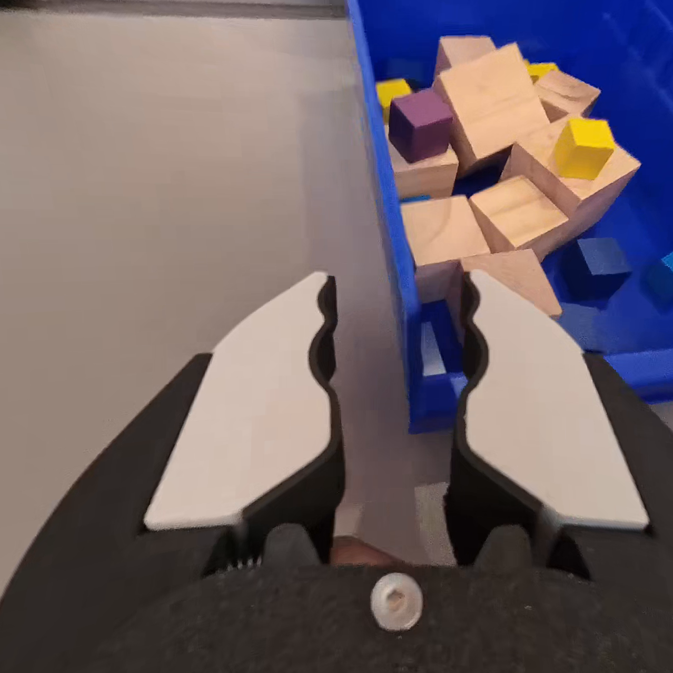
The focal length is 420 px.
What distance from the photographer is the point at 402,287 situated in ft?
0.420

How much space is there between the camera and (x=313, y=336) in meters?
0.100

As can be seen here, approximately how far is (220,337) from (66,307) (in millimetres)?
78

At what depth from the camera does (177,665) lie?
0.050 m

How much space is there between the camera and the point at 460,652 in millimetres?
46

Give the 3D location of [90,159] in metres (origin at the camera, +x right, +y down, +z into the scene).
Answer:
(-0.147, -0.112, 0.282)

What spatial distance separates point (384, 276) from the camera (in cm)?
23.6

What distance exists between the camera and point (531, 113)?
0.705ft

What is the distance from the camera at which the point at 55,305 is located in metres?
0.237

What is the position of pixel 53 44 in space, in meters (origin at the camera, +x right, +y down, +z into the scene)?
(-0.204, -0.219, 0.337)

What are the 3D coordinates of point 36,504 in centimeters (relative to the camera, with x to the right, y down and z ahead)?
(-11.6, 6.5, 19.6)

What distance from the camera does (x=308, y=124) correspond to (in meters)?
0.293

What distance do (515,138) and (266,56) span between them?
0.219m

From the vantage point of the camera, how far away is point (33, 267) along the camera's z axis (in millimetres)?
247

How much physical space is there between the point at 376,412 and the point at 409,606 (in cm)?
15.1

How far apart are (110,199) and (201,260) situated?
2.84 inches
